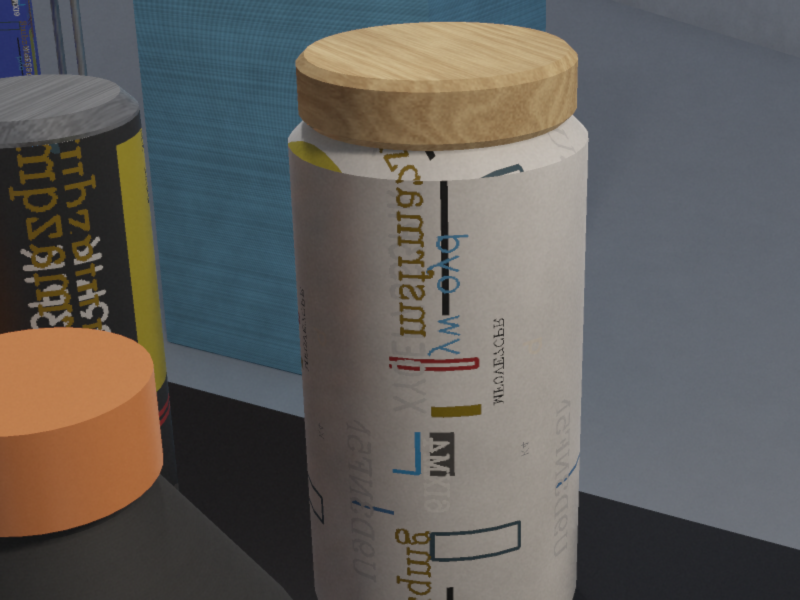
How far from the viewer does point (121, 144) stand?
0.320 metres

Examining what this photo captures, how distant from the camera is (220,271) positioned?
2005 mm

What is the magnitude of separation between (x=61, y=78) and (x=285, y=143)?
1527 mm

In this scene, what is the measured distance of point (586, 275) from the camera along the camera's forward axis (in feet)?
7.637

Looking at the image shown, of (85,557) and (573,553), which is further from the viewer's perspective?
(573,553)

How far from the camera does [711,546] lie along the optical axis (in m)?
0.382

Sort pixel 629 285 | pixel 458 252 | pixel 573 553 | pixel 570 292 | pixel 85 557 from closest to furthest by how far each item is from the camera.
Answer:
pixel 85 557 < pixel 458 252 < pixel 570 292 < pixel 573 553 < pixel 629 285

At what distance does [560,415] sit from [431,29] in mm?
97

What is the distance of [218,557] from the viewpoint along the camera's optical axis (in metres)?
0.177

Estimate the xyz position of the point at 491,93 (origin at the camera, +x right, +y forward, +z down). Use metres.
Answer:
(0.019, 0.281, -0.042)

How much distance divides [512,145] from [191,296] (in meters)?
1.796

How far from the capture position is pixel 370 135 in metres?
0.287

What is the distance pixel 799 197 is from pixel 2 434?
8.728ft

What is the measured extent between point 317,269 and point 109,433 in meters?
0.151

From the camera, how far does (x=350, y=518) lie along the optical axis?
0.325 m

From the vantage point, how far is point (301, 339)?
1.071ft

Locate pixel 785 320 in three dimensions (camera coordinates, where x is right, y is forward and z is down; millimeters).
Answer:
(600, 2133, 32)

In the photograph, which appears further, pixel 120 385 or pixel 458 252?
pixel 458 252

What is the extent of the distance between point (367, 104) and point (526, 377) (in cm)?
7.2

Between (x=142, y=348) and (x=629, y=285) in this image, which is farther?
(x=629, y=285)

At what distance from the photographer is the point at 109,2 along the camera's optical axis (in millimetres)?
4807

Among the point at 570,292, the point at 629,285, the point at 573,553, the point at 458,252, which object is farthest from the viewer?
the point at 629,285

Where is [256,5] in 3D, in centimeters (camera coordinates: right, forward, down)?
(-18.9, 180.5, -38.8)
